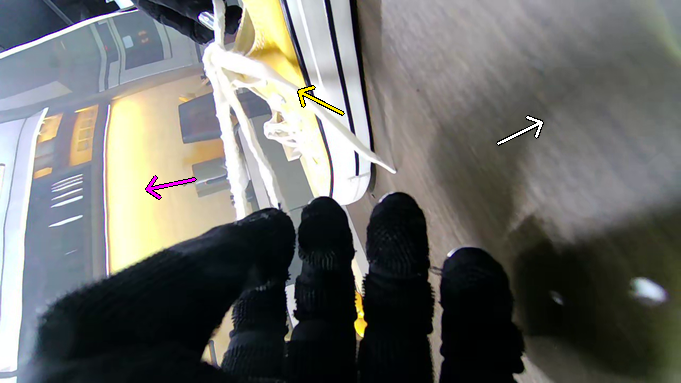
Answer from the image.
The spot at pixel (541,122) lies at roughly 3 inches from the camera.
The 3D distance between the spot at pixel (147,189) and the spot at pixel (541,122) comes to 31 inches.
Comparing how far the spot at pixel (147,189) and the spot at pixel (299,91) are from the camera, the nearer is the spot at pixel (299,91).
